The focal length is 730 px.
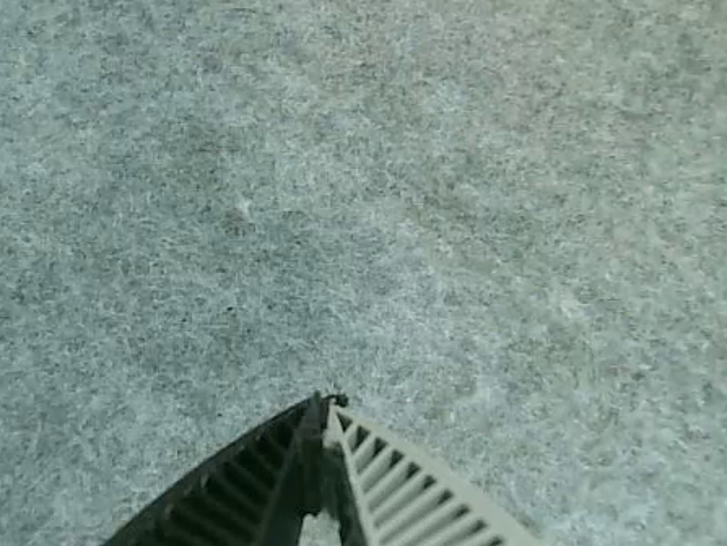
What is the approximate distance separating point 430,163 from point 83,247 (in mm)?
94

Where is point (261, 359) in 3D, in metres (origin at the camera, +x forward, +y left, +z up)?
(0.182, 0.026, -0.022)

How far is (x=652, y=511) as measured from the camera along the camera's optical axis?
173 mm

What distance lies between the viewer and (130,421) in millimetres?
176

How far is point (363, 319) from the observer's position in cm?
18.6

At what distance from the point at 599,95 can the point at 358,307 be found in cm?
9.2

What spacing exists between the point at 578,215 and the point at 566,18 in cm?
6.2

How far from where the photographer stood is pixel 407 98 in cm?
20.7

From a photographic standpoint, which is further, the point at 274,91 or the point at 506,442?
the point at 274,91

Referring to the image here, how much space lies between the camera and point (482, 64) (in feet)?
0.695

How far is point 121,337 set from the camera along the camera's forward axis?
182 millimetres

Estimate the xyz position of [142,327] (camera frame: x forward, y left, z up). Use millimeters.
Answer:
(183, 56, -14)

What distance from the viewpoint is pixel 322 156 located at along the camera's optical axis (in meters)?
0.201

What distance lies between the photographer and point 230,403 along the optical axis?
7.00 inches

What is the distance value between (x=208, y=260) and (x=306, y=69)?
62 millimetres

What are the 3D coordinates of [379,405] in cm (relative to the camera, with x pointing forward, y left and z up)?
(17.9, -0.4, -3.3)

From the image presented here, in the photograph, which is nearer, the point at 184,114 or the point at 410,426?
the point at 410,426

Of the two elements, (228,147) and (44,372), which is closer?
(44,372)

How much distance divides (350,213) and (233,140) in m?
0.038

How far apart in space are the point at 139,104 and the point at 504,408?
0.127 m

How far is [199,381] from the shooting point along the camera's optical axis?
0.588 feet
